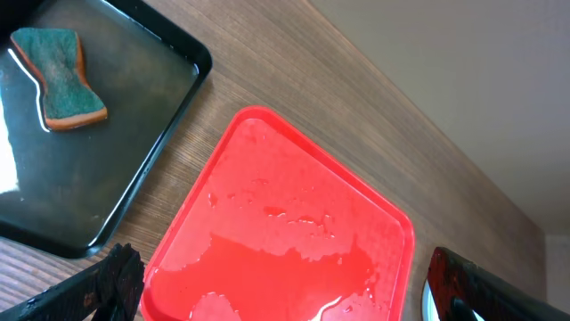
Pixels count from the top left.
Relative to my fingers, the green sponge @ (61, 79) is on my left.
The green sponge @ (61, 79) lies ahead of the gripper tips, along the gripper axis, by 0.210 m.
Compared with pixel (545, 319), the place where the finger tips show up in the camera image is higher.
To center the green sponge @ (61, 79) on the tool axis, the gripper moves 0.216 m left and 0.022 m up.
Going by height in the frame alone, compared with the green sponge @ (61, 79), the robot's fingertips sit lower.
